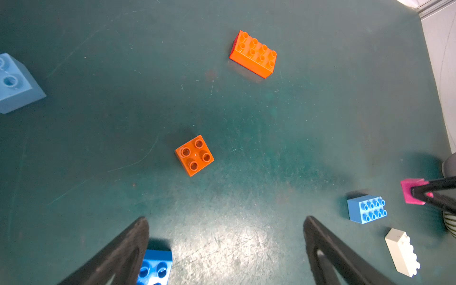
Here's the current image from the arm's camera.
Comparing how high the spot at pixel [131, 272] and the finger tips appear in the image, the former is lower.
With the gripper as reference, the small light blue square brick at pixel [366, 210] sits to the right.
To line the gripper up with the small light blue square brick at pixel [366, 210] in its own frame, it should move 222 millimetres right and 120 millimetres down.
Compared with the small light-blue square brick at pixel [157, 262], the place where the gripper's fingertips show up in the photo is higher.
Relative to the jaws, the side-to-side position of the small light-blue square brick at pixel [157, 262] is 64 millimetres left.
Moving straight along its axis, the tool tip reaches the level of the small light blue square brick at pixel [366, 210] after 115 millimetres.
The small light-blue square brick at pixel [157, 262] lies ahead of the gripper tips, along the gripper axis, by 21 millimetres.
